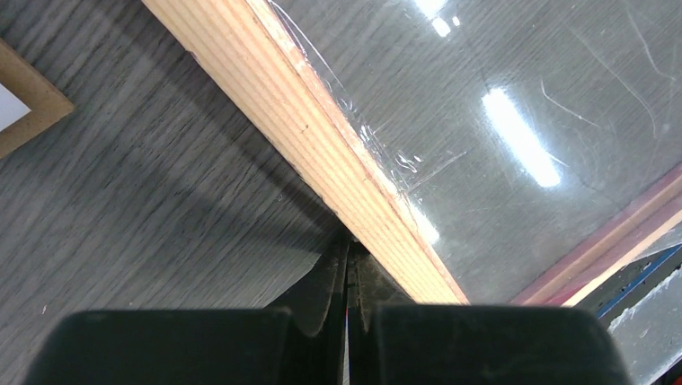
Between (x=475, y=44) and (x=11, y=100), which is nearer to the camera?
(x=11, y=100)

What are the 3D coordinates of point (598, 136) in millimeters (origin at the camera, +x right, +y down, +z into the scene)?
(125, -27, 184)

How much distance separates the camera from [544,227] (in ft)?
0.681

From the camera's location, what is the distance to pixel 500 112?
0.147m

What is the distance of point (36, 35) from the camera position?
0.081 m

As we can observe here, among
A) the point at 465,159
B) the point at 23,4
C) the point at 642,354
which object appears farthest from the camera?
the point at 642,354

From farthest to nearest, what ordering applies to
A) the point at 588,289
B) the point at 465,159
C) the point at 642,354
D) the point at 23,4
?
1. the point at 642,354
2. the point at 588,289
3. the point at 465,159
4. the point at 23,4

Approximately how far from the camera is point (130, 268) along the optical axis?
0.118m

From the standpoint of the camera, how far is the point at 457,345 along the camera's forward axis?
1.23 inches

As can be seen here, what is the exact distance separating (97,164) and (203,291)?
5.6 centimetres

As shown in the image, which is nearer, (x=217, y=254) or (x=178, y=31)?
(x=178, y=31)

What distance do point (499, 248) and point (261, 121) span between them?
152 mm

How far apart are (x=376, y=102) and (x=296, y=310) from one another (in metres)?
0.071

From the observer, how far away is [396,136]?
132 mm

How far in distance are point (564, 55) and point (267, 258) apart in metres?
0.135

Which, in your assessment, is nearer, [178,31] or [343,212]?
[178,31]

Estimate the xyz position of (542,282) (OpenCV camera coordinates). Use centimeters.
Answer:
(12.5, 5.6, 23.6)

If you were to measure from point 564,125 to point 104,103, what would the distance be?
17.2 cm

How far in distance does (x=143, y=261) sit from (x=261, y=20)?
7.9 centimetres

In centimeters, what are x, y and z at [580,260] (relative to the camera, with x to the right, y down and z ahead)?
(14.9, 4.2, 23.5)

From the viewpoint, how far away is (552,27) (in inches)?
5.33

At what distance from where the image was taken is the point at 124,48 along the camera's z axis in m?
0.088

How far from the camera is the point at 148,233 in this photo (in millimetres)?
114
